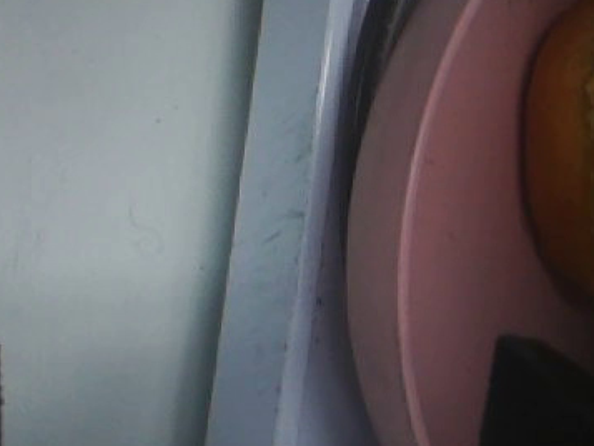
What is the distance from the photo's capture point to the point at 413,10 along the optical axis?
0.209 metres

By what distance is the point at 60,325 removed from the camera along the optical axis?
0.209 metres

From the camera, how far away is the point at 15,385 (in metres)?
0.202

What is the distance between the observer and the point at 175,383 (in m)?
0.236

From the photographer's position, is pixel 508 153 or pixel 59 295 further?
pixel 508 153

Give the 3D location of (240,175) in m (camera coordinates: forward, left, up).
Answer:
(0.246, 0.017, 0.014)

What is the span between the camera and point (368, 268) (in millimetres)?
193

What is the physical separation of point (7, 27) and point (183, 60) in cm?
5.2

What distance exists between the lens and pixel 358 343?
0.202 metres

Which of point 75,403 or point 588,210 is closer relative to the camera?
point 75,403

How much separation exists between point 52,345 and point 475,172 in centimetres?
12.9

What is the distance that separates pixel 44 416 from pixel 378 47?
0.125 meters

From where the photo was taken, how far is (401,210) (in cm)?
18.0

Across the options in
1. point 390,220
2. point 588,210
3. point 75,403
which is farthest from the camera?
point 588,210

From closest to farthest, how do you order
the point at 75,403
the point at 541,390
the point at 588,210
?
the point at 541,390 → the point at 75,403 → the point at 588,210

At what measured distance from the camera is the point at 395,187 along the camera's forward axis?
18.3cm

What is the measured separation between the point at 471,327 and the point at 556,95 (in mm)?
73

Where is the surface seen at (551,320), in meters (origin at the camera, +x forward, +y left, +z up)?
(0.285, -0.084, -0.032)

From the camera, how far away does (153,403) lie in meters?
0.231

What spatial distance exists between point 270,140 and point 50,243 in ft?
0.204

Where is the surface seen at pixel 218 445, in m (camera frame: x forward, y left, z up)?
(0.199, 0.019, -0.052)

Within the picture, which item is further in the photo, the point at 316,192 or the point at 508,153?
the point at 508,153

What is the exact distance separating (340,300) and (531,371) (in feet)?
0.391
